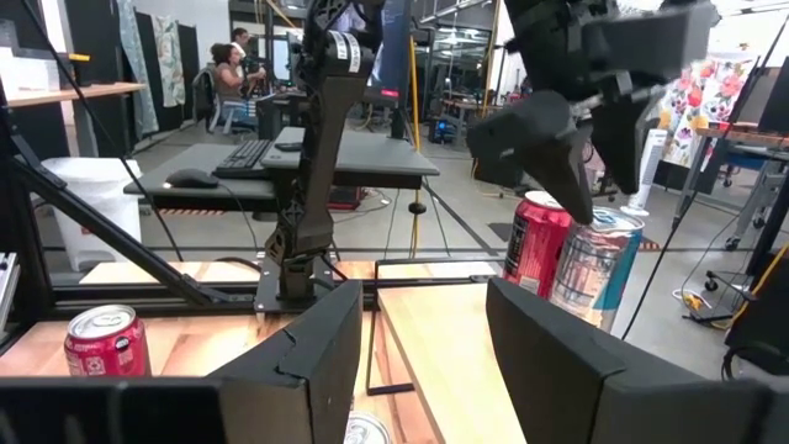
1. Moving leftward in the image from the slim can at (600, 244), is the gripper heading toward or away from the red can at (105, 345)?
toward
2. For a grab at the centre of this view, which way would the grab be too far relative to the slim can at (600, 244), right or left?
left
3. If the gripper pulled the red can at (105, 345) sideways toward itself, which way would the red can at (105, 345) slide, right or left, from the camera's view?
right
